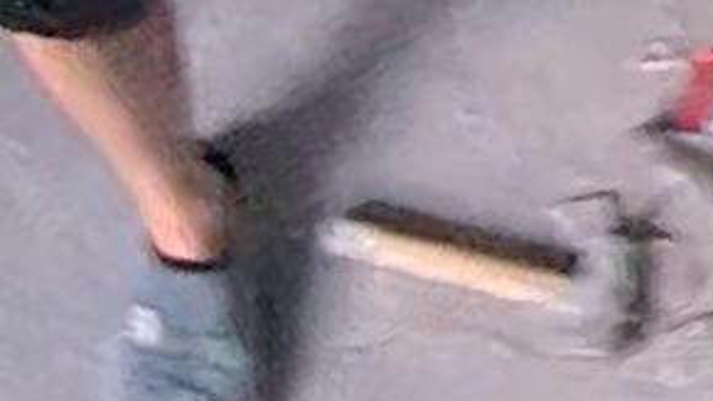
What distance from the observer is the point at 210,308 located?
107.3 cm

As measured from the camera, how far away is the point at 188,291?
107.5 cm

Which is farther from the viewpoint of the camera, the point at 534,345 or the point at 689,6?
the point at 689,6

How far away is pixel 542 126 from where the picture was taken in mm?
1169

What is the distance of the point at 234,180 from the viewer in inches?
43.88

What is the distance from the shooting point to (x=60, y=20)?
2.626 ft

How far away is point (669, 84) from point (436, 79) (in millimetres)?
180

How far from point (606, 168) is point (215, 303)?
12.34 inches

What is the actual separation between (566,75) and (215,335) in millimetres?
347

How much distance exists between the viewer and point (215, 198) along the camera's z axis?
40.50 inches

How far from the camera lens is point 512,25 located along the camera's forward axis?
1202mm

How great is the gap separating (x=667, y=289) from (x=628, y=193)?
0.077 m

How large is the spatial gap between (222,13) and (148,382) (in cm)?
31.0

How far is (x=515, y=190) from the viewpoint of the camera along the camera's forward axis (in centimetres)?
114.6

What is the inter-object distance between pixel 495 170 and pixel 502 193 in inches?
0.80

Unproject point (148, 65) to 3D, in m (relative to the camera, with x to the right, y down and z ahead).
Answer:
(-0.131, -0.085, 0.951)

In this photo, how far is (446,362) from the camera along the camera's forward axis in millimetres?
1084

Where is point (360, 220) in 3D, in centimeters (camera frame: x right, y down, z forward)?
(0.3, 1.5, 112.6)

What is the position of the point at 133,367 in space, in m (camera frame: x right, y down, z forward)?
(-0.152, 0.114, 1.030)
